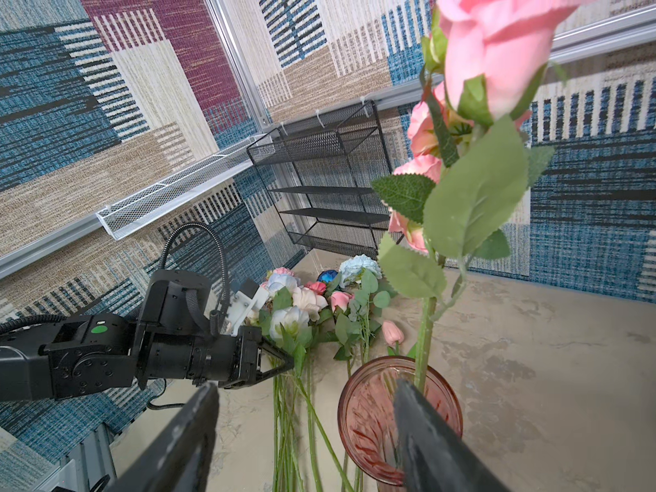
you're the gripper. is the big leaf @ <471, 203> less than 6.7 cm from your fingertips?
no
Left/right offset of the stem @ <419, 357> with respect to the end effector?
right 9.6 cm
